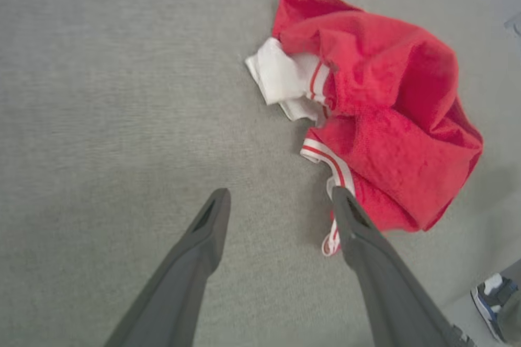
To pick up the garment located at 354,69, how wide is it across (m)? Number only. 0.120
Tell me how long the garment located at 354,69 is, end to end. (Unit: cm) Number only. 20.1
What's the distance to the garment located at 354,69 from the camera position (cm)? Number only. 16.9
